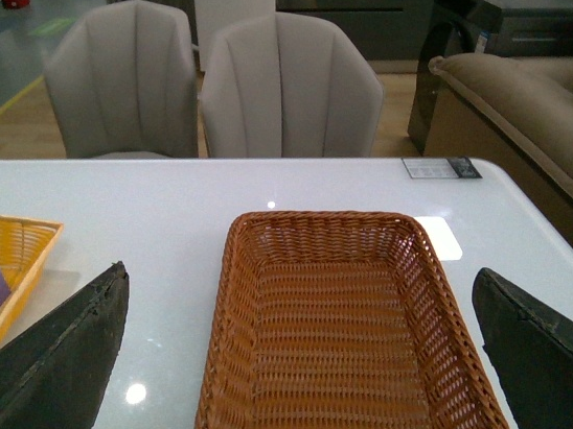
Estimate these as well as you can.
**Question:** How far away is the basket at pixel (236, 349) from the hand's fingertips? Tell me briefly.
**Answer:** Something like 34.3 centimetres.

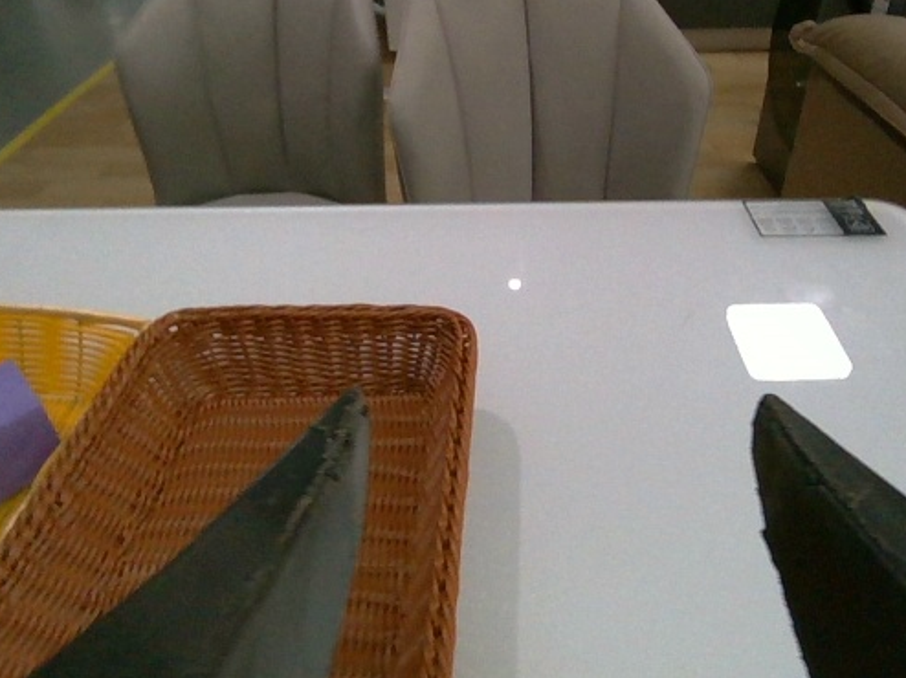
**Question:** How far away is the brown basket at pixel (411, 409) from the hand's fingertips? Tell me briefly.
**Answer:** Something like 43.1 centimetres.

